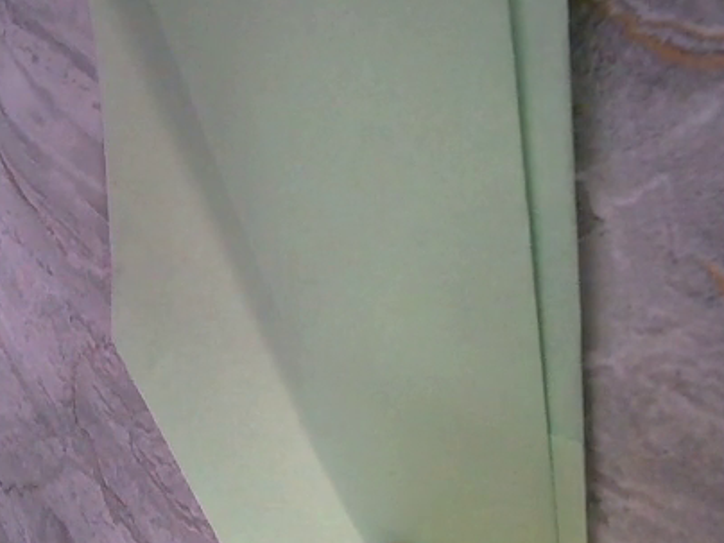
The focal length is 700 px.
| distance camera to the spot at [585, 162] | 6.5 cm |
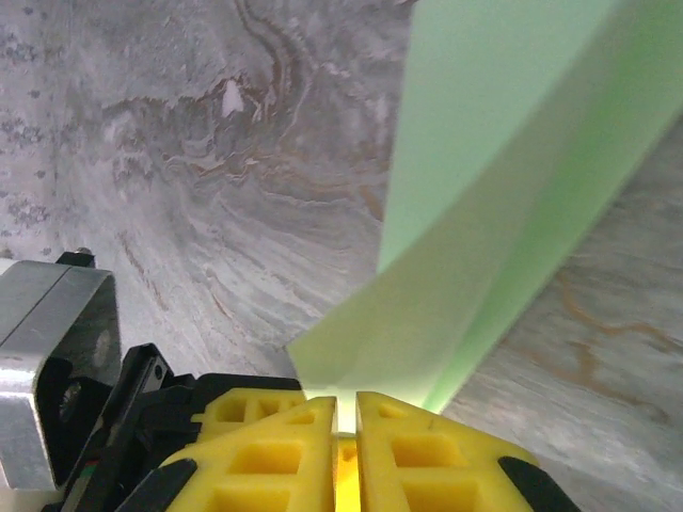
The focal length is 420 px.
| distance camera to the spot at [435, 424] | 7.4 cm |
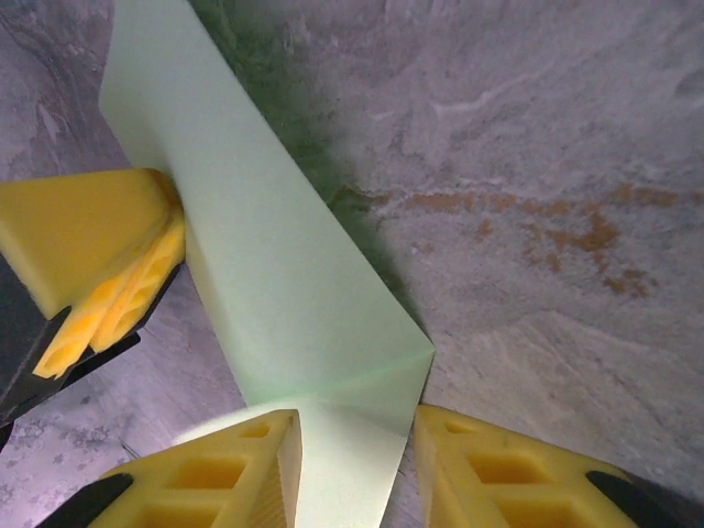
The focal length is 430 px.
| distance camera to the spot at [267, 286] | 10.7 cm |
